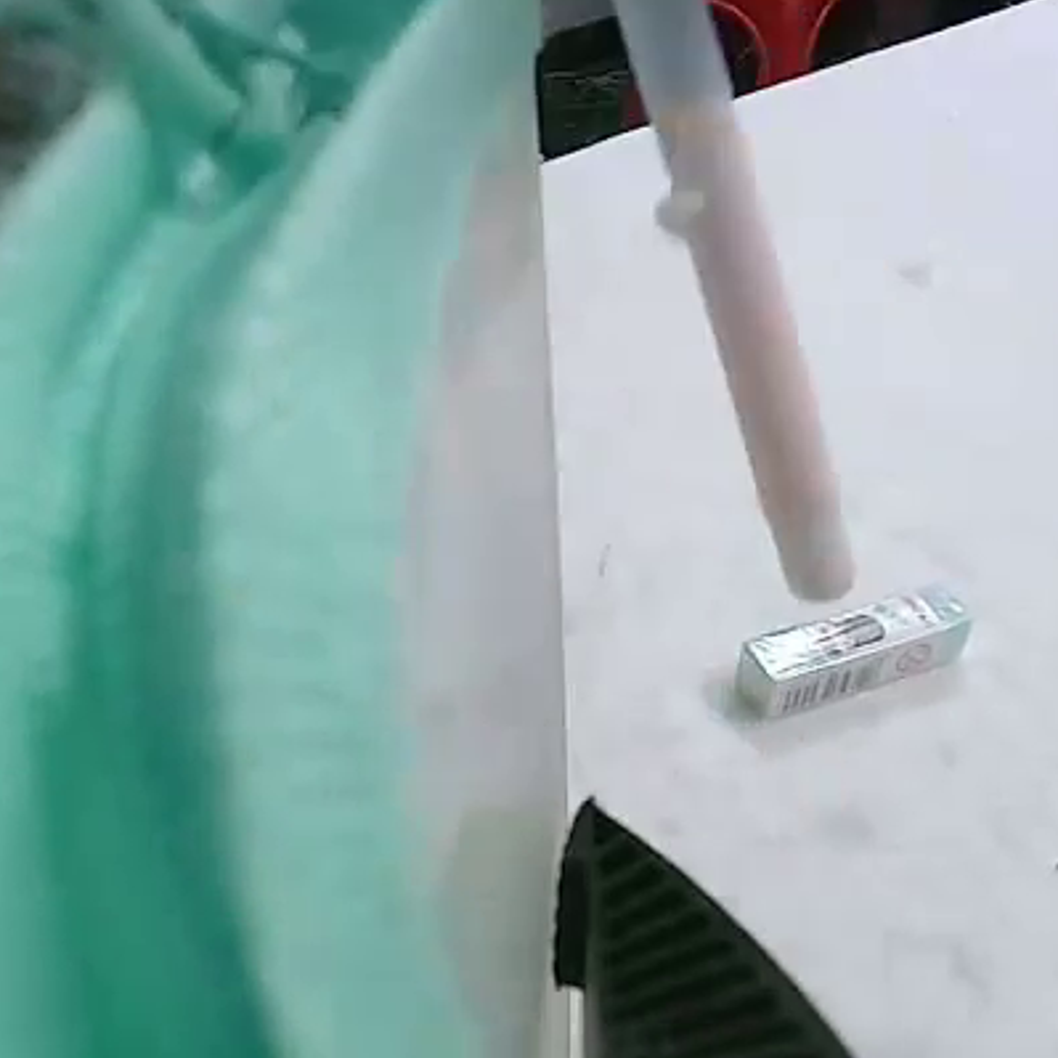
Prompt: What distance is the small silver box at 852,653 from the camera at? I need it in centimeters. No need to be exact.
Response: around 31 centimeters

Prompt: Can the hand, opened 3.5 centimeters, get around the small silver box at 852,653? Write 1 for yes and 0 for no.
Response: 1

